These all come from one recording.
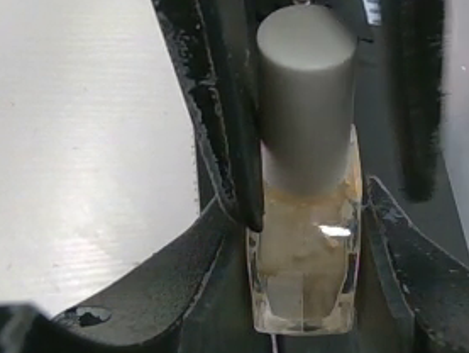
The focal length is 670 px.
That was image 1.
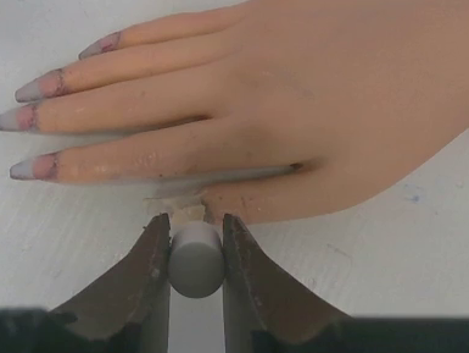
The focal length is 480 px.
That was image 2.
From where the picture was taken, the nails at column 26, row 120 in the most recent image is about 0.18 m away.
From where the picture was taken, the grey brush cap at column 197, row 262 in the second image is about 0.13 m away.
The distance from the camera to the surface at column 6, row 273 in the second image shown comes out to 0.18 m.
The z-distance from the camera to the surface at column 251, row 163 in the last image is 0.17 m.
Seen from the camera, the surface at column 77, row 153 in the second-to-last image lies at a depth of 0.41 m.
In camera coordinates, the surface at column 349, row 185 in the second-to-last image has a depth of 0.12 m.
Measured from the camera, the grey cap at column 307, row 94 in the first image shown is 0.10 m away.
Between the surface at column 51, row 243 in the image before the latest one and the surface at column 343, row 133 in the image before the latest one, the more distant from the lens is the surface at column 51, row 243 in the image before the latest one.
